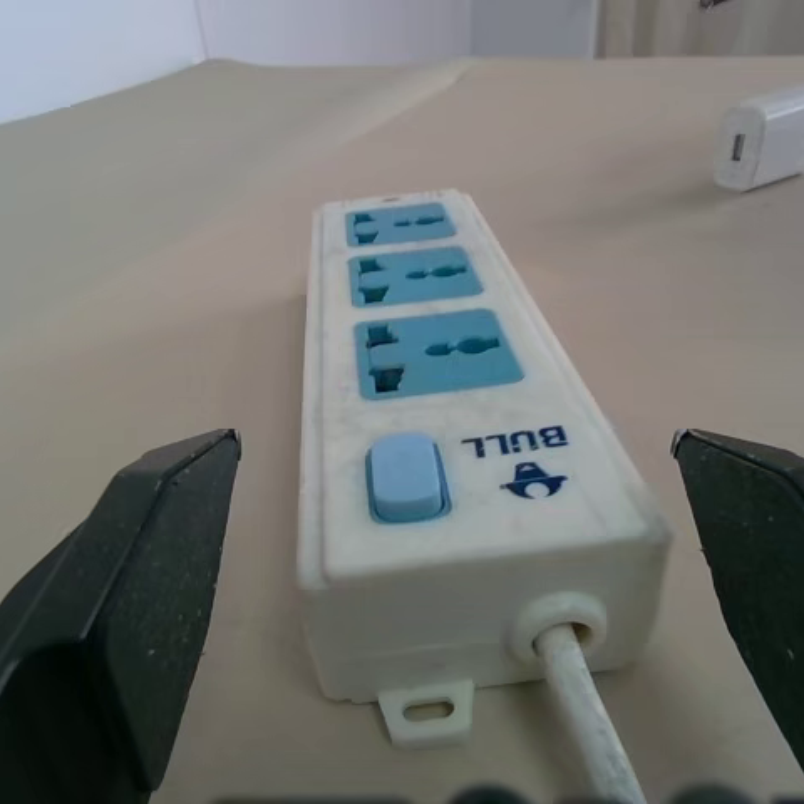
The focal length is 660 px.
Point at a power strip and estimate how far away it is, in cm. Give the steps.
Position in the image: (451, 436)
Opposite edges: (301, 479), (623, 451)
Size in pixels = √((623 − 301)² + (479 − 451)²) = 323 px
Real size ≈ 4.9 cm
Depth = focal length × real size ÷ size in pixels = 660 × 4.9 ÷ 323 = 10.0 cm
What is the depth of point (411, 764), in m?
0.094
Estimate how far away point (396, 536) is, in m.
0.089
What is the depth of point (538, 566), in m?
0.088
